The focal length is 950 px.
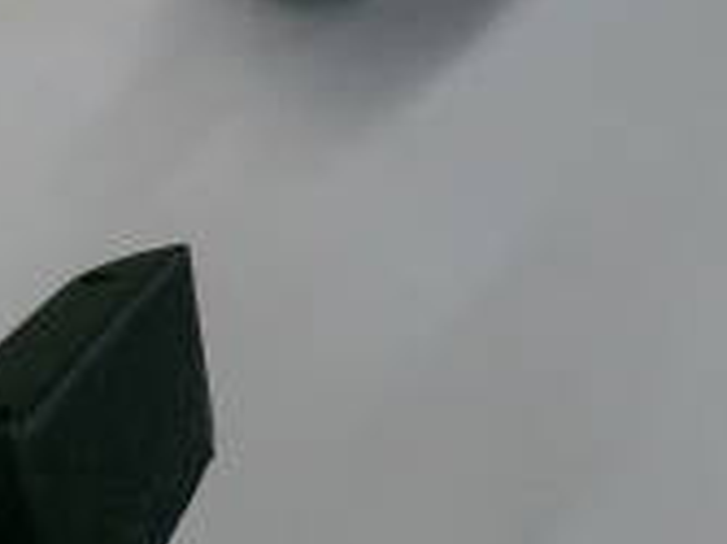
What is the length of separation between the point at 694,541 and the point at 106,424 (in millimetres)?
147

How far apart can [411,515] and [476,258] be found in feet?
0.215

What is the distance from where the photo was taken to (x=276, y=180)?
0.827ft

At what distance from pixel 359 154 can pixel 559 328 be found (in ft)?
0.236

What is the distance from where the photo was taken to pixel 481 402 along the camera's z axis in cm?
21.4

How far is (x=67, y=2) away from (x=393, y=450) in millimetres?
171

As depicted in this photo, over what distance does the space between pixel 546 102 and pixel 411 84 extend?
0.121ft

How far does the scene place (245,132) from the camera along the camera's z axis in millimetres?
261

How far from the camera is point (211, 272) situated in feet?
0.796

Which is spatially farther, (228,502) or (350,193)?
(350,193)

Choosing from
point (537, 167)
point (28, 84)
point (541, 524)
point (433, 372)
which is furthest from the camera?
point (28, 84)

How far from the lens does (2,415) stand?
0.254ft

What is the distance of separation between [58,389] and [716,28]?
0.733 ft

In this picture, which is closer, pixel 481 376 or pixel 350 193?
pixel 481 376

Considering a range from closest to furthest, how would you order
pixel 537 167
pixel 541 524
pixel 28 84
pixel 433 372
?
pixel 541 524 < pixel 433 372 < pixel 537 167 < pixel 28 84

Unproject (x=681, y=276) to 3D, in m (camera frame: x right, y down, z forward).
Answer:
(0.077, 0.001, 0.220)

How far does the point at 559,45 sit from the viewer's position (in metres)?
0.258

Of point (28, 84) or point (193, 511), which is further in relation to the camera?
point (28, 84)

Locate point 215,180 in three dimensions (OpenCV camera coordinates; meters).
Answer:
(-0.038, -0.023, 0.255)

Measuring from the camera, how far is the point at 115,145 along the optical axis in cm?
26.5

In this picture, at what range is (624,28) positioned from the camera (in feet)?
0.843

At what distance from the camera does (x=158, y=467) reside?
9.4 centimetres

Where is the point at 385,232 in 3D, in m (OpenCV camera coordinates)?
(0.006, -0.010, 0.240)
